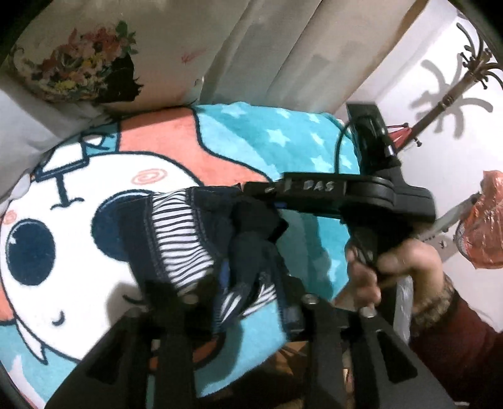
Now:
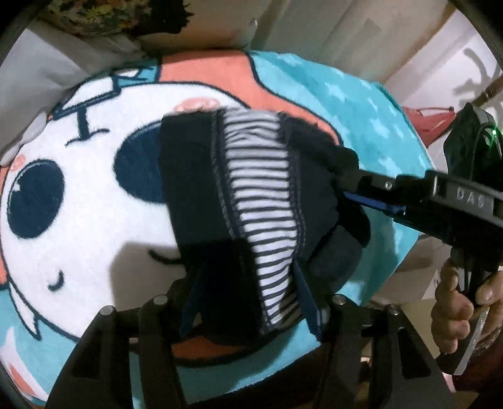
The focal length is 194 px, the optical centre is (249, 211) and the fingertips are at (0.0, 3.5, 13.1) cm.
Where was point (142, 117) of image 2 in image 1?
[108, 189]
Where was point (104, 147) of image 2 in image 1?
[82, 214]
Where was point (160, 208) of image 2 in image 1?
[126, 264]
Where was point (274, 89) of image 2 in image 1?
[215, 149]
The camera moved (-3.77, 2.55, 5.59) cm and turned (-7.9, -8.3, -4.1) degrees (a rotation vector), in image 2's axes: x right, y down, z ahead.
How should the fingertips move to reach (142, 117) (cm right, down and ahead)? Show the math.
Same point in image 1: (108, 189)
Lens distortion: too large to triangulate
Estimated depth ≈ 15.3 cm
Right of the camera ≈ -10.5 cm
Down from the camera ≈ -9.2 cm
Offset = (right, down, depth) - fingertips = (-10.5, -9.2, 15.3) - (0.0, 3.5, 13.1) = (-10.5, -12.7, 2.2) cm
Between the fingers? no
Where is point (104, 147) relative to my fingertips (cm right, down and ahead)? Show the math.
Same point in image 1: (82, 214)
Lens distortion: too large to triangulate
Estimated depth ≈ 13.5 cm
Right of the camera ≈ -13.5 cm
Down from the camera ≈ -6.0 cm
Offset = (right, down, depth) - fingertips = (-13.5, -6.0, 13.5) - (0.0, 3.5, 13.1) = (-13.5, -9.5, 0.4) cm
Between the fingers? no
